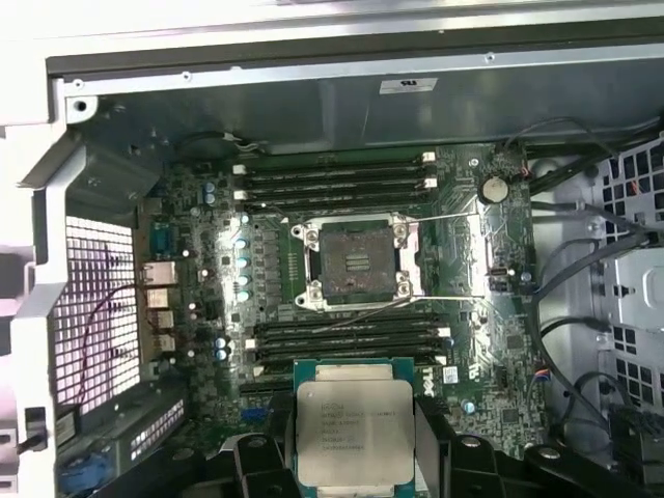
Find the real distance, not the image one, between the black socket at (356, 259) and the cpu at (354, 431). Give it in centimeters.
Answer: Close to 19.1 cm.
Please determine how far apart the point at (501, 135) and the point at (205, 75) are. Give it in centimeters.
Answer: About 23.7 cm, straight-line.
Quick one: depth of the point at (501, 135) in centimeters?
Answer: Roughly 32.5 cm from the viewpoint.
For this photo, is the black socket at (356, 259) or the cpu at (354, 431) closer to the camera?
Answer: I'd say the cpu.
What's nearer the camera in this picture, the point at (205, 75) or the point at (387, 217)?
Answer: The point at (205, 75) is closer.
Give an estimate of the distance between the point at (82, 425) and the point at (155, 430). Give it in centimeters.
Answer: The distance is about 6.8 cm.
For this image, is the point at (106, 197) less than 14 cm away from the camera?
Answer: No.
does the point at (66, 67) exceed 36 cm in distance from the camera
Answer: No.
